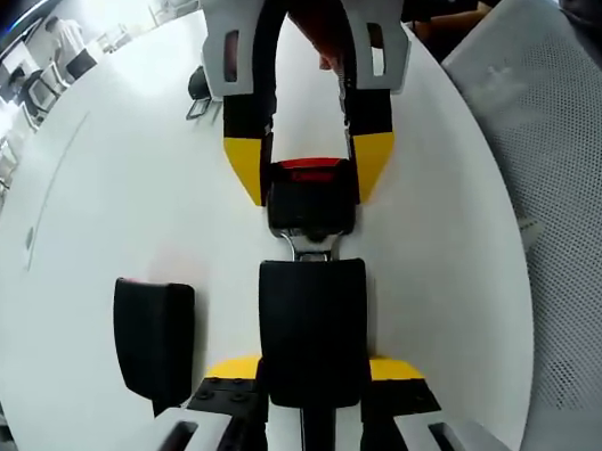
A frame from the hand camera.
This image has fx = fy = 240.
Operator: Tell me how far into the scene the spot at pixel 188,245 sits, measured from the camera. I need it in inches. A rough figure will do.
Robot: ~6 inches
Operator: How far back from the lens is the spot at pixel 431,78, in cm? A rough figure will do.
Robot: ~20 centimeters
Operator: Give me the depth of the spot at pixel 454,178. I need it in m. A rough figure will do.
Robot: ~0.15 meters
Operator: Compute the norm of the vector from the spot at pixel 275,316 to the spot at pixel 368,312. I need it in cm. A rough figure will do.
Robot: ~6 centimeters
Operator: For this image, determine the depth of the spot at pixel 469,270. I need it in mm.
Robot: ~126 millimeters
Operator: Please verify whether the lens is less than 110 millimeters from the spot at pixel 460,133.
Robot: nope
